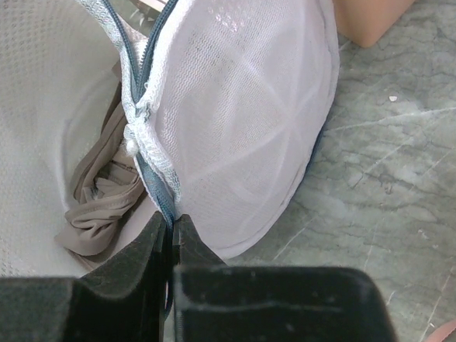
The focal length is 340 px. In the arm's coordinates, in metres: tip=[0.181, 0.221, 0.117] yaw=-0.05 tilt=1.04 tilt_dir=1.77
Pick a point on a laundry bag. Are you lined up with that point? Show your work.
Laundry bag: at (225, 81)
Where the gripper would land, going straight down: (237, 220)
Gap right in the image ≈ 0.028 m, ignoring height (the point only appears left of the landing spot because of the viewpoint)
Gap up in the image ≈ 0.055 m
Image right, in the arm's axes = (cos(yaw), sin(yaw)) = (cos(-0.05), sin(-0.05)) = (0.999, -0.050)
Image up, in the arm's axes = (-sin(yaw), cos(yaw)) = (0.050, 0.999)
Move = gap right * image right + gap up * image up = 0.028 * (0.999, -0.050) + 0.055 * (0.050, 0.999) = (0.031, 0.054) m
Target = tip + move = (0.181, 0.221) + (0.031, 0.054) = (0.212, 0.275) m
Length of the move = sqrt(0.031^2 + 0.054^2) = 0.062 m
Lined up (within 0.02 m)? 0.062 >= 0.02, so no
